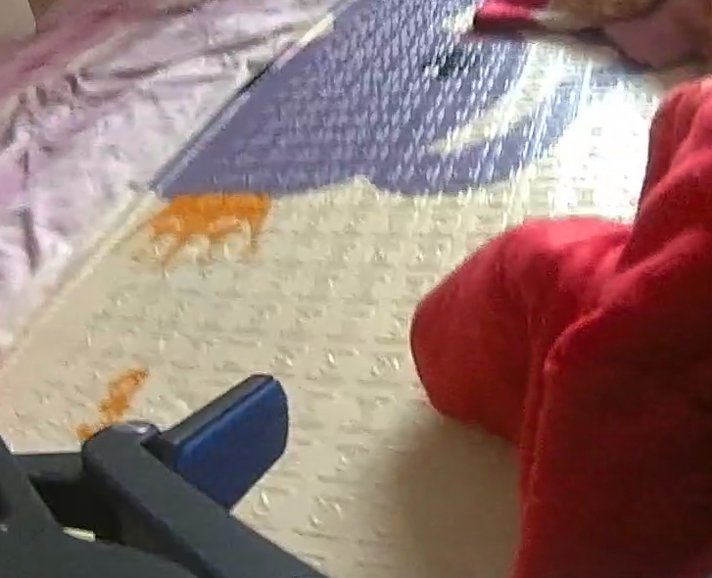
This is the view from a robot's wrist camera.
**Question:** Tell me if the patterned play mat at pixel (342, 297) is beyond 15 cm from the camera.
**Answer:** Yep.

